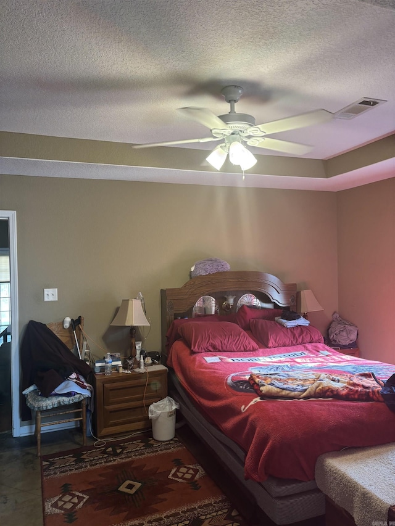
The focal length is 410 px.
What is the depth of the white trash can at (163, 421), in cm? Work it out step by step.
Endpoints: (167, 396), (161, 442)
Actual size ≈ 38.2 cm
Size in the image = √((167 − 161)² + (442 − 396)²) = 46 px
Distance = focal length × actual size ÷ size in the image = 410 × 38.2 ÷ 46 = 340.5 cm
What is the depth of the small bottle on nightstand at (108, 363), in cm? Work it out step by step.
Endpoints: (108, 352), (108, 375)
Actual size ≈ 20.4 cm
Size in the image = 375 − 352 = 23 px
Distance = focal length × actual size ÷ size in the image = 410 × 20.4 ÷ 23 = 363.7 cm
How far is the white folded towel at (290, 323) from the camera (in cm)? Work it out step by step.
Endpoints: (275, 321), (309, 321)
Actual size ≈ 33.4 cm
Size in the image = 309 − 275 = 34 px
Distance = focal length × actual size ÷ size in the image = 410 × 33.4 ÷ 34 = 402.8 cm
